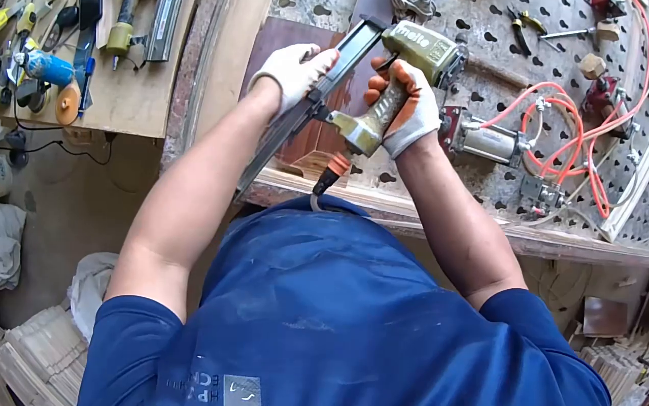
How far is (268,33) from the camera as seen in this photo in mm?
619

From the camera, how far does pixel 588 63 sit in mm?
600

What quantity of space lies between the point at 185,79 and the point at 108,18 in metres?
0.28

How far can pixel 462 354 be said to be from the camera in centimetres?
18.8

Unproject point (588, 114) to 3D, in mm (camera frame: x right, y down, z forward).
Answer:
(852, -266, 718)

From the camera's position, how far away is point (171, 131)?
0.61 m

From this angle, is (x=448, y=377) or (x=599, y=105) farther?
(x=599, y=105)

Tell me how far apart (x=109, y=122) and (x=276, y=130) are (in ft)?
1.51

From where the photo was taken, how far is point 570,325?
5.258 ft

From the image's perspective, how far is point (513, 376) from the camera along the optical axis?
169 millimetres

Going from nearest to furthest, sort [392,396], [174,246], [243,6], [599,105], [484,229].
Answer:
[392,396]
[174,246]
[484,229]
[243,6]
[599,105]

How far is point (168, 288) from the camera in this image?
0.27m

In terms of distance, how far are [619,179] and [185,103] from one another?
4.643 feet

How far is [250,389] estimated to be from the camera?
162 millimetres

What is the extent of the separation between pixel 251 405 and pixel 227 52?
64.9cm

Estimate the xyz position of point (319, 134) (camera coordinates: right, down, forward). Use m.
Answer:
(-0.011, -0.152, 0.684)

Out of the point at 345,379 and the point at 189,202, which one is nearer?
the point at 345,379

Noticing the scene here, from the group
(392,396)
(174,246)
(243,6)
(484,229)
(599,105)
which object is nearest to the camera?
(392,396)

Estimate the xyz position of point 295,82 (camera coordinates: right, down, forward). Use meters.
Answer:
(-0.038, -0.148, 0.368)

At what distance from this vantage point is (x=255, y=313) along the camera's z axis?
0.22 metres

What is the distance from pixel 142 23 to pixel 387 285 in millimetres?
733

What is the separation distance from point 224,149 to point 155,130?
0.38 m

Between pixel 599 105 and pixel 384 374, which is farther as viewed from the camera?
pixel 599 105
